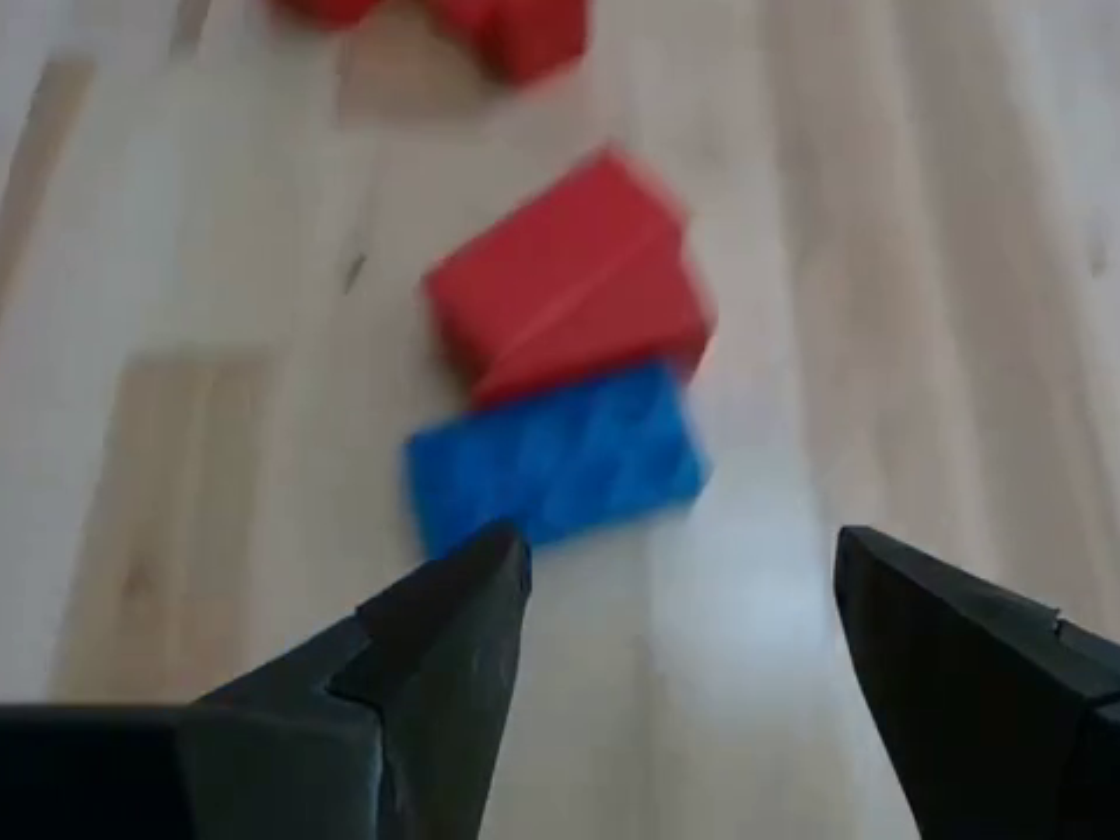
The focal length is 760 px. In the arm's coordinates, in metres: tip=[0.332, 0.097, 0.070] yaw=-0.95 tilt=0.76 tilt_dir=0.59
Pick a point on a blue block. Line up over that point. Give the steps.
Blue block: at (554, 460)
Going straight down, the gripper lands at: (653, 629)
Gap right in the image ≈ -0.023 m
Gap up in the image ≈ 0.033 m
Image right, in the arm's axes = (cos(yaw), sin(yaw)) = (cos(-0.95), sin(-0.95)) = (0.582, -0.813)
Image up, in the arm's axes = (-sin(yaw), cos(yaw)) = (0.813, 0.582)
Move = gap right * image right + gap up * image up = -0.023 * (0.582, -0.813) + 0.033 * (0.813, 0.582) = (0.013, 0.038) m
Goal = tip + move = (0.332, 0.097) + (0.013, 0.038) = (0.345, 0.135) m
Distance to move = sqrt(0.013^2 + 0.038^2) = 0.040 m
Lined up before the move (within 0.02 m)? 0.040 >= 0.02, so no
